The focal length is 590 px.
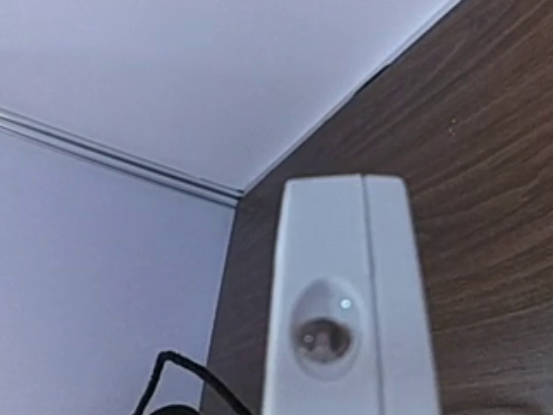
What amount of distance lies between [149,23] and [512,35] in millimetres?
464

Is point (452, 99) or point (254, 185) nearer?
point (452, 99)

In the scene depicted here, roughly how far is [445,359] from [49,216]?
31.64 inches

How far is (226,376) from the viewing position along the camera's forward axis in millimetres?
870

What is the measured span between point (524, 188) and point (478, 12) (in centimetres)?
21.2

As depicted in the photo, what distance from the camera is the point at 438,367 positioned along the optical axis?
42.0 cm

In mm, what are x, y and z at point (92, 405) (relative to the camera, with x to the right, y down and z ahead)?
(-316, 339, 929)

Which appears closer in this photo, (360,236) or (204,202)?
(360,236)

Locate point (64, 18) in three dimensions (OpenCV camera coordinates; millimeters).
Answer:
(-294, -251, 734)

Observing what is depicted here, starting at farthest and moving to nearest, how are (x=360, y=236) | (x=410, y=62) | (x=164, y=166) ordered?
(x=164, y=166), (x=410, y=62), (x=360, y=236)

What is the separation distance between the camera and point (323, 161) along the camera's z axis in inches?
30.06

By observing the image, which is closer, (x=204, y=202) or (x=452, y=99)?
(x=452, y=99)

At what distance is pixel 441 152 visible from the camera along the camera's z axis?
505mm

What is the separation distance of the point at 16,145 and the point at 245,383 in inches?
24.05

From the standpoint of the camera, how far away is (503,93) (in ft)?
1.441

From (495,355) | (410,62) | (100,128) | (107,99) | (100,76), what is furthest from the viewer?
(100,128)

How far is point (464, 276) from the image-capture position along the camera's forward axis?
0.426 m

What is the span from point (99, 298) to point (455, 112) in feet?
2.384

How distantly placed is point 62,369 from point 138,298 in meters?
0.188

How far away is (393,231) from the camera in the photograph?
6.7 centimetres

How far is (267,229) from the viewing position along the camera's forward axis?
898 millimetres

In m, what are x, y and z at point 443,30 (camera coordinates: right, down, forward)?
(0.171, -0.182, 0.565)

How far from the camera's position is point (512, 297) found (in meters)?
0.369
